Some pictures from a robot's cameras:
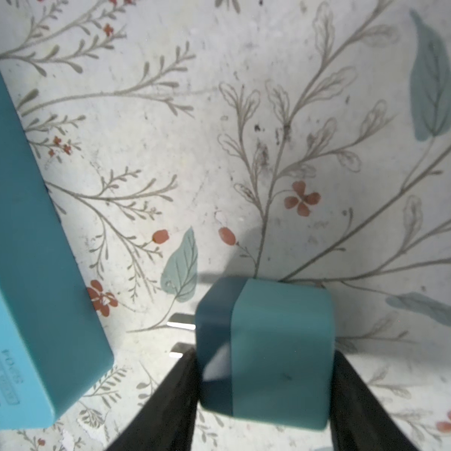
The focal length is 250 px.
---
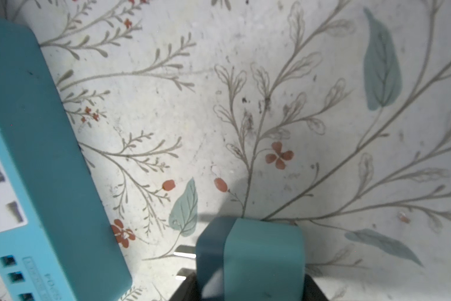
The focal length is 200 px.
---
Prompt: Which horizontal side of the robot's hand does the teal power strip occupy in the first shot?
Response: Left.

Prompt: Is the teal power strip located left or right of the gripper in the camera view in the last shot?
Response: Left.

